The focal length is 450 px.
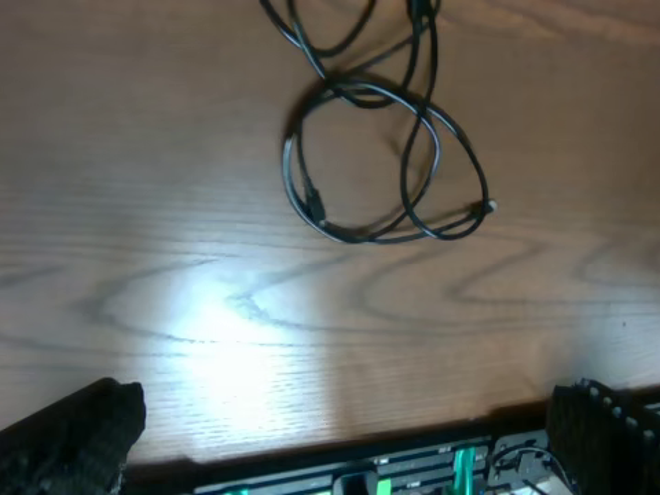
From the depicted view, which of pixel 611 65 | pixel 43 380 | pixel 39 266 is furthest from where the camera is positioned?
pixel 611 65

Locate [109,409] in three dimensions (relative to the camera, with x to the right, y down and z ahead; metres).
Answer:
(-0.041, 0.030, 0.085)

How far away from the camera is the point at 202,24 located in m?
0.292

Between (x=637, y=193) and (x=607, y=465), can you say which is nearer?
(x=607, y=465)

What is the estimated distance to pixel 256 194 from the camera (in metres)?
0.337

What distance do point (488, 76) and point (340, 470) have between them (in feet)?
1.239

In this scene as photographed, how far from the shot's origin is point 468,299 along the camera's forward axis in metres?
0.416

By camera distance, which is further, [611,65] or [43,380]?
[611,65]

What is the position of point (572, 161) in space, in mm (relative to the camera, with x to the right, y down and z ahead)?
(221, -78, 395)

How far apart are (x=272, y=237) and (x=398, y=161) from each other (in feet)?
0.380

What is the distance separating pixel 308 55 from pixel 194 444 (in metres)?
0.336

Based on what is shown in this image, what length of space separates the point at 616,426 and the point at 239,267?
12.00 inches

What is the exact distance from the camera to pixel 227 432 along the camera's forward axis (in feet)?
1.316

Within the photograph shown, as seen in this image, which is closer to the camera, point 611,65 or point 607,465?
point 607,465

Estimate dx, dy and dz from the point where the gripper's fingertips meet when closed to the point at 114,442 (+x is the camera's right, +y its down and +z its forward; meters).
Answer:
(-0.042, 0.001, -0.014)

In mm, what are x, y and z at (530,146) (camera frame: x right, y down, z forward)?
(174, -88, 380)

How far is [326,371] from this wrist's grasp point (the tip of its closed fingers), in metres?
0.320

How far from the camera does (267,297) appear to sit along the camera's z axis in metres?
0.367

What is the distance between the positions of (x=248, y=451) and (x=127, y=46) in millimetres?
344

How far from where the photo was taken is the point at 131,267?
1.094ft

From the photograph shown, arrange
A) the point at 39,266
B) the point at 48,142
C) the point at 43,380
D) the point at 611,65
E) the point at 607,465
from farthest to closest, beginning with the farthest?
the point at 611,65
the point at 43,380
the point at 39,266
the point at 48,142
the point at 607,465

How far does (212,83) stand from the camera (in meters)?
0.305

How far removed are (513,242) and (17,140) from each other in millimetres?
393

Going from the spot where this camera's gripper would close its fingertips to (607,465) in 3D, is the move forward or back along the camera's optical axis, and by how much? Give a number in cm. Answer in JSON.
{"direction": "back", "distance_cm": 2.1}

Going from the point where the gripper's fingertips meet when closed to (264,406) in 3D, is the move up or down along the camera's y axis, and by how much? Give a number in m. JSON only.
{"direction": "down", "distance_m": 0.108}

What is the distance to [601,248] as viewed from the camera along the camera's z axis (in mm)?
437

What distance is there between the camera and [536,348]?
46.0cm
